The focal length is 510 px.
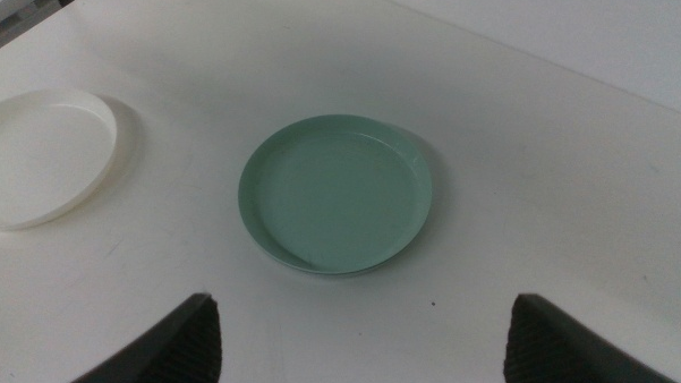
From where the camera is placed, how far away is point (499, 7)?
61.6cm

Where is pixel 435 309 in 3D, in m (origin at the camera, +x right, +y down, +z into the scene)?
(0.080, 0.100, 0.435)

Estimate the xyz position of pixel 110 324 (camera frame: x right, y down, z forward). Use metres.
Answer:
(-0.198, 0.115, 0.438)

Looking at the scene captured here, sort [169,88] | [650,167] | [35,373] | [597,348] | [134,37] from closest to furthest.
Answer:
[597,348]
[35,373]
[650,167]
[169,88]
[134,37]

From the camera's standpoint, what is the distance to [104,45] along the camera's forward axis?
67.1 centimetres

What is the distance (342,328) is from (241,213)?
143 mm

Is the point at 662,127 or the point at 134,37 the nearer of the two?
the point at 662,127

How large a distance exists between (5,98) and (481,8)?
1.936 feet

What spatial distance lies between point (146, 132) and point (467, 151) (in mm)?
353

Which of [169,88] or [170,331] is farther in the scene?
[169,88]

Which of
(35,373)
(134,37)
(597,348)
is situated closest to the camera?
(597,348)

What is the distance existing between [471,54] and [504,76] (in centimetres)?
5.2

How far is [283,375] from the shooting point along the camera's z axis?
0.41m

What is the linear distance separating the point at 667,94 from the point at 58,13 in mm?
784

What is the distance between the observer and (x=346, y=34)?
0.66m

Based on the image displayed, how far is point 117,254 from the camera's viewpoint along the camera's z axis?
48.0cm

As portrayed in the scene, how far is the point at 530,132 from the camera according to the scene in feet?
1.80

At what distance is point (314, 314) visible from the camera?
1.430 ft

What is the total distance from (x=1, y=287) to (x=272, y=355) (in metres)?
0.26

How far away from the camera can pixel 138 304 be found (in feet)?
1.47

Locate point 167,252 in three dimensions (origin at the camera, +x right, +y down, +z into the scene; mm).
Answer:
(-163, 57, 479)

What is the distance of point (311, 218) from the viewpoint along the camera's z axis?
490 millimetres

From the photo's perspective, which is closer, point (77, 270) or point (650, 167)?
point (77, 270)
